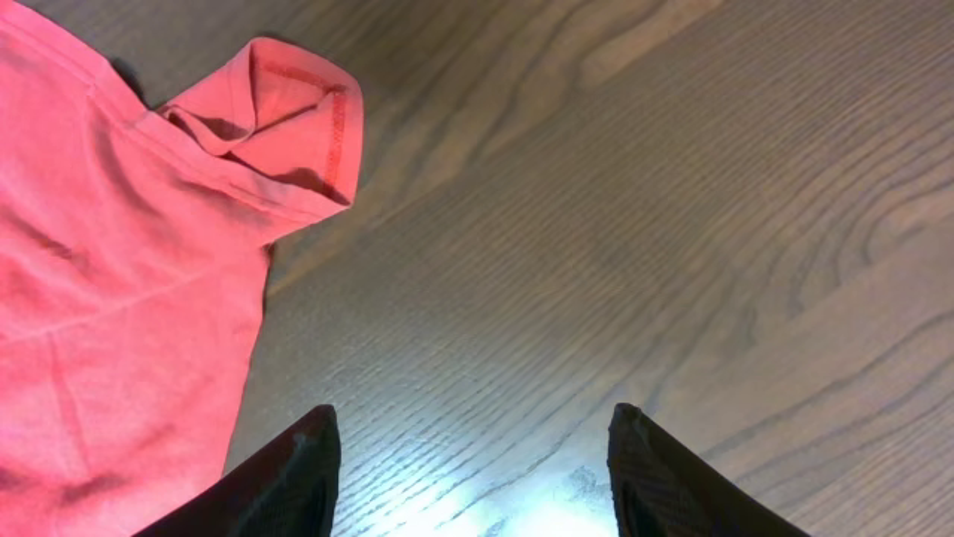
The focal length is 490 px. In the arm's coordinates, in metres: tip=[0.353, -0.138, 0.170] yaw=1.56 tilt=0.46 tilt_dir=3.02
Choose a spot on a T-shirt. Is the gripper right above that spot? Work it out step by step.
T-shirt: pixel (151, 196)
Going straight down, the gripper lands at: (455, 337)
Gap right in the picture: about -0.169 m
Gap up in the picture: about 0.077 m
Picture right, in the arm's axes = (cos(yaw), sin(yaw)) = (cos(1.56), sin(1.56)) = (0.011, 1.000)
Picture up, in the arm's axes = (-sin(yaw), cos(yaw)) = (-1.000, 0.011)
Move = gap right * picture right + gap up * picture up = -0.169 * (0.011, 1.000) + 0.077 * (-1.000, 0.011) = (-0.079, -0.168) m
Goal = tip + move = (0.353, -0.138) + (-0.079, -0.168) = (0.274, -0.306) m
Length of the move = sqrt((-0.079)^2 + (-0.168)^2) = 0.186 m
Lined up (within 0.02 m)? 0.186 >= 0.02, so no
